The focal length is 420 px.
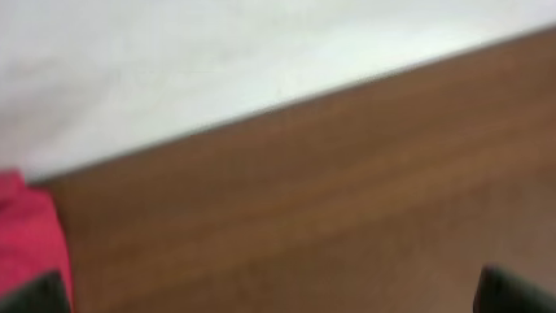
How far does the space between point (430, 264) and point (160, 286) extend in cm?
26.1

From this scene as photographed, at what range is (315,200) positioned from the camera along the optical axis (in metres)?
0.433

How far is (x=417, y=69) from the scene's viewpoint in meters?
0.483

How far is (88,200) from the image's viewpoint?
44.5 cm

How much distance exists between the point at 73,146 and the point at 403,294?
0.352 m

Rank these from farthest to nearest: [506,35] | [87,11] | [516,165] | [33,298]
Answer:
1. [506,35]
2. [516,165]
3. [87,11]
4. [33,298]

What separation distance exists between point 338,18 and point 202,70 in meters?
0.128

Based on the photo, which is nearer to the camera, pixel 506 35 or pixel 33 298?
pixel 33 298

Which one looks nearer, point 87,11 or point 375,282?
point 87,11

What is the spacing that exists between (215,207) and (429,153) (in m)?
0.231

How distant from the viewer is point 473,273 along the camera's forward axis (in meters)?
0.401

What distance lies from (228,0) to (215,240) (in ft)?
0.763

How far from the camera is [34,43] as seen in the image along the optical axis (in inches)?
11.29

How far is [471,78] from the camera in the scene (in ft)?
1.561

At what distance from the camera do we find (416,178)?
1.433 ft

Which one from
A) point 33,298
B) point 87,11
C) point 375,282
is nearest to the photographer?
point 33,298

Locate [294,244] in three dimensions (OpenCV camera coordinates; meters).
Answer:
(0.016, 0.087, 0.419)

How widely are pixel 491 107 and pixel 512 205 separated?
0.111 meters

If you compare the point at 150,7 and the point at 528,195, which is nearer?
the point at 150,7

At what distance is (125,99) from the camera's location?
0.376 metres

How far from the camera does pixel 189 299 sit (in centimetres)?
40.4

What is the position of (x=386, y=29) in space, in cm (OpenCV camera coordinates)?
(10.5, -12.2, 40.2)

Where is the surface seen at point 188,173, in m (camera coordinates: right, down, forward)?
(-0.096, 0.018, 0.450)
